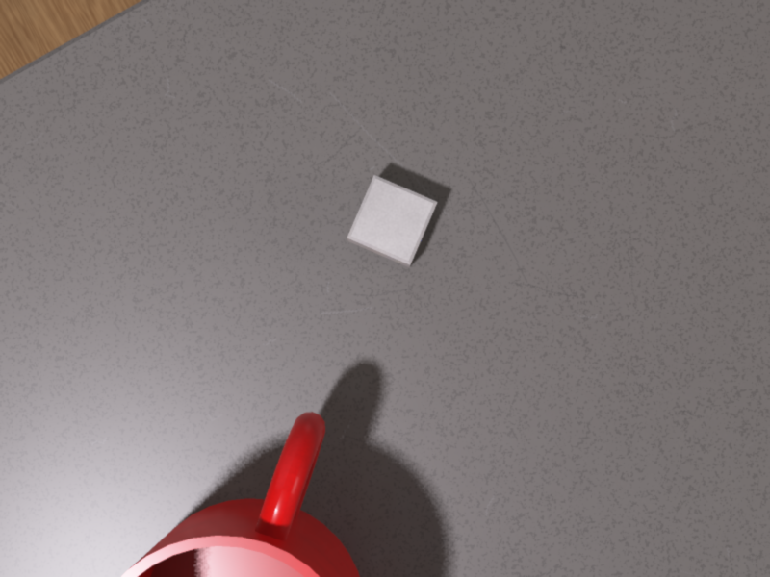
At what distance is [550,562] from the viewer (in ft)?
1.946

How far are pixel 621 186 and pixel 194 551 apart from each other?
19.6 centimetres

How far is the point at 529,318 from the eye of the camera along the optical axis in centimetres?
59.6

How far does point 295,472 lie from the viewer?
0.500 m

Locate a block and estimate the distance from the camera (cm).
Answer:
[392, 221], 57.3 cm

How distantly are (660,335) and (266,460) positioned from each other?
0.145m

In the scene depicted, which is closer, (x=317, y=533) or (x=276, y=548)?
(x=276, y=548)

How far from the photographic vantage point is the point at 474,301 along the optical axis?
1.955ft

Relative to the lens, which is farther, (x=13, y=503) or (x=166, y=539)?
(x=13, y=503)

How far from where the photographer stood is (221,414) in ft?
1.951

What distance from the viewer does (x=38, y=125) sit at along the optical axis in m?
0.597

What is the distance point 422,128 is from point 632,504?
0.151m

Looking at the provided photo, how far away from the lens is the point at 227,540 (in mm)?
483

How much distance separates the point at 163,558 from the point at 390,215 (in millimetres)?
150

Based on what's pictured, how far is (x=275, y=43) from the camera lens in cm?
59.8

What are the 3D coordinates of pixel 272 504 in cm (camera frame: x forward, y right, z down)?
(49.8, -3.3, 6.3)

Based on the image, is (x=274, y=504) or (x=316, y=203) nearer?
(x=274, y=504)

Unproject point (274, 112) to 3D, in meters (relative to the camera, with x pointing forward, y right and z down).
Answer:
(0.598, -0.039, -0.062)
